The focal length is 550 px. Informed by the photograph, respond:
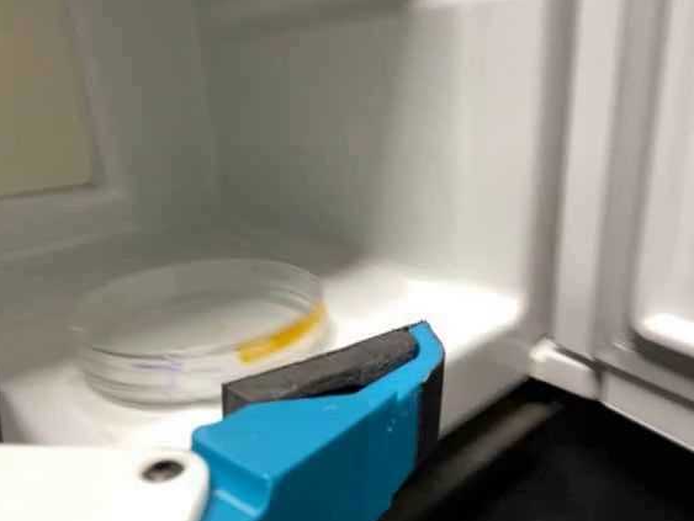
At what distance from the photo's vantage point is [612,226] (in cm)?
20.3

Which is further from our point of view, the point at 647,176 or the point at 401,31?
the point at 401,31

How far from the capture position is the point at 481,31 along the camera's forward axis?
21.6 cm

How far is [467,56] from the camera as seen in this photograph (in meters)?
0.22

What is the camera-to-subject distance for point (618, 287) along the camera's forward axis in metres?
0.21

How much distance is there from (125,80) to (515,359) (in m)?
0.30

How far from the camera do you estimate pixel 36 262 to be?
343 millimetres

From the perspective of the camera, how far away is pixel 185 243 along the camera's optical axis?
367mm

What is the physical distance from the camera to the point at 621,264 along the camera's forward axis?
7.98 inches

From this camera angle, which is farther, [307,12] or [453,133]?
[307,12]

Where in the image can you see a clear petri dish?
(195,329)

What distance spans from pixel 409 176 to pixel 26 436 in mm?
185

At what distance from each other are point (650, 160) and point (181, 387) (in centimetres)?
17.0

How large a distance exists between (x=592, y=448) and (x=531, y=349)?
5.6 centimetres

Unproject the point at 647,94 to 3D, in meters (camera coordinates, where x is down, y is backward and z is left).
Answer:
(-0.053, -0.181, -0.097)

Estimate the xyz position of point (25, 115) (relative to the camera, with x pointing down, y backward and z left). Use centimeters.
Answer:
(-8.8, -33.8, 19.5)

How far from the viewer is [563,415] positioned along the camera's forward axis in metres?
0.25

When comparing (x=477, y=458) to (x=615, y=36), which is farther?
(x=477, y=458)
